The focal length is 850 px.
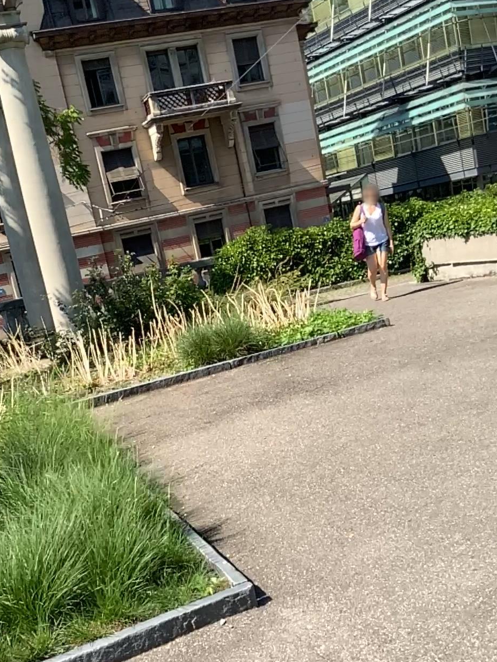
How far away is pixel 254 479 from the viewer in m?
4.68

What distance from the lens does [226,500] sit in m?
4.42

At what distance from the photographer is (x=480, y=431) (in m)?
4.79

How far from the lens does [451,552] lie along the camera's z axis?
3.33 meters

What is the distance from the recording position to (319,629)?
295 cm

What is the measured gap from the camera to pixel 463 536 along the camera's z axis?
346 centimetres

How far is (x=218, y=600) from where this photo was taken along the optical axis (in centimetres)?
324

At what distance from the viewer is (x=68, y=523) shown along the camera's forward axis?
134 inches

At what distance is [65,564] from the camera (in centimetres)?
332
